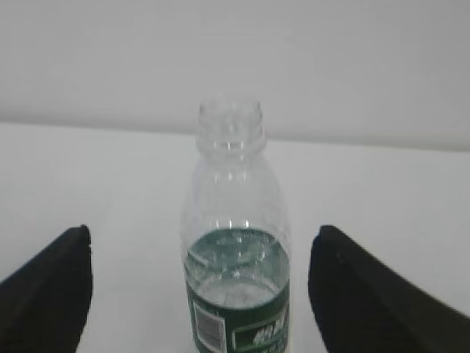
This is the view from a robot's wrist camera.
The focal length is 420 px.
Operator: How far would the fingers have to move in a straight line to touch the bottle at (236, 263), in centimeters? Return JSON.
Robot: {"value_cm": 9.2}
